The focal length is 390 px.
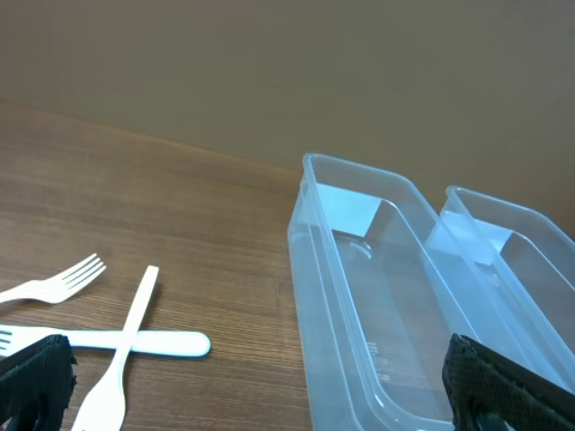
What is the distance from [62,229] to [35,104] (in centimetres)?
30.1

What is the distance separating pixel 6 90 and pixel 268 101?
1.239ft

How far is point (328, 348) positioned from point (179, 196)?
0.28 metres

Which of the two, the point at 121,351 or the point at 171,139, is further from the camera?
the point at 171,139

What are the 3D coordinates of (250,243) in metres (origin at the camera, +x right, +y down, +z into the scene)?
(-0.041, 0.031, 0.429)

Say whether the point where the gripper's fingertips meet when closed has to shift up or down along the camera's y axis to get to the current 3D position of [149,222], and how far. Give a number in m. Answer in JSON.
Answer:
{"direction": "up", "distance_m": 0.027}

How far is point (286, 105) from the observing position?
22.63 inches

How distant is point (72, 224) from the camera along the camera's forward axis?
0.36 m

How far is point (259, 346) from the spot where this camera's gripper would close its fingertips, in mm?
232

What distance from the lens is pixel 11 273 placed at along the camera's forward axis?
11.59 inches

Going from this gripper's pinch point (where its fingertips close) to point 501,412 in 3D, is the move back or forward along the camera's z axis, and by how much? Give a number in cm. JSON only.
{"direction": "back", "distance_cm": 1.8}

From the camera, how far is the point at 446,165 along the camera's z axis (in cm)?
65.1

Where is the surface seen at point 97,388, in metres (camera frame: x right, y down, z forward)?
(-0.123, 0.112, 0.241)

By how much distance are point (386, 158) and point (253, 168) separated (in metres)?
0.22

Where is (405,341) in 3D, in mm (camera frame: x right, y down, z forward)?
(111, 120, 375)

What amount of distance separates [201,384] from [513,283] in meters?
0.27

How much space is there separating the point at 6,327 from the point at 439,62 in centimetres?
58.3

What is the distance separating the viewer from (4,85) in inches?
20.60

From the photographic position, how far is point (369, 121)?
59.8cm

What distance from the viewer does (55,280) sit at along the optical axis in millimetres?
298

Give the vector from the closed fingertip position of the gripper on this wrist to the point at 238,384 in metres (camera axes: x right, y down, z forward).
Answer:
(-0.028, 0.089, 0.184)

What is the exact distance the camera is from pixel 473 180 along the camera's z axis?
67.0 cm

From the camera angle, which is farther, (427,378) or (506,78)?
(506,78)

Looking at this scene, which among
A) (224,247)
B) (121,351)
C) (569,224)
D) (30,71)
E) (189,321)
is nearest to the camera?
(121,351)

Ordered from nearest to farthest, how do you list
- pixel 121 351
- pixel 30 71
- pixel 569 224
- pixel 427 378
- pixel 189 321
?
1. pixel 121 351
2. pixel 189 321
3. pixel 427 378
4. pixel 30 71
5. pixel 569 224

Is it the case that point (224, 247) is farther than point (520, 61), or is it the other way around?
point (520, 61)

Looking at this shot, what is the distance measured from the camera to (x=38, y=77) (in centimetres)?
52.1
